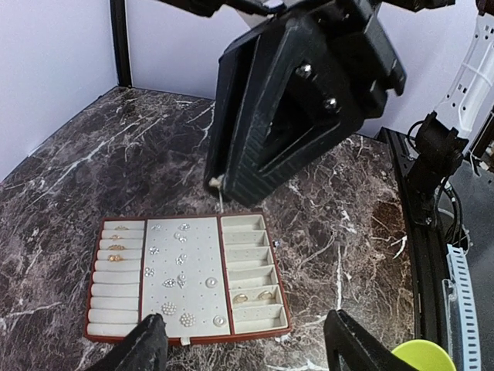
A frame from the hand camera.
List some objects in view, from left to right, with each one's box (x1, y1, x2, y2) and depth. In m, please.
- white jewelry tray: [85, 213, 291, 345], 0.270 m
- silver earring: [144, 267, 154, 277], 0.265 m
- silver earring: [162, 278, 176, 288], 0.259 m
- silver earring: [177, 274, 186, 288], 0.263 m
- silver earring: [180, 313, 195, 327], 0.232 m
- silver earring: [205, 277, 218, 288], 0.264 m
- silver earring: [213, 315, 227, 327], 0.235 m
- gold ring: [233, 294, 249, 304], 0.259 m
- gold ring: [258, 291, 273, 300], 0.265 m
- yellow round object: [391, 339, 456, 371], 0.196 m

